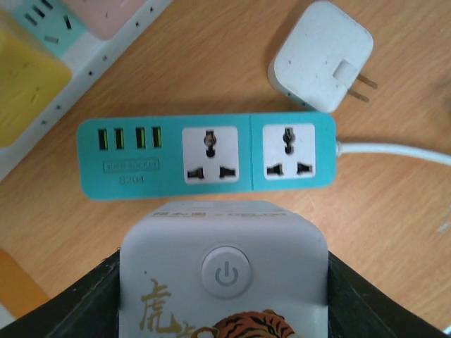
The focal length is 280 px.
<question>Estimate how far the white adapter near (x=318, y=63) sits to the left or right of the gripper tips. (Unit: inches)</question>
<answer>right by 2.4 inches</answer>
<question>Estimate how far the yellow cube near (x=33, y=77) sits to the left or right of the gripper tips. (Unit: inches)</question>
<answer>left by 3.5 inches</answer>
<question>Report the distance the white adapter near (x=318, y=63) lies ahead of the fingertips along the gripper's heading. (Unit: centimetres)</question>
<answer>12.7 centimetres</answer>
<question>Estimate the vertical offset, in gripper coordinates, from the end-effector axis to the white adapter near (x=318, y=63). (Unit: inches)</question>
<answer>up by 2.1 inches</answer>
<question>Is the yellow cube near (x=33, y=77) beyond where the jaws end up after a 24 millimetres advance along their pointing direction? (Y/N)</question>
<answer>Y</answer>
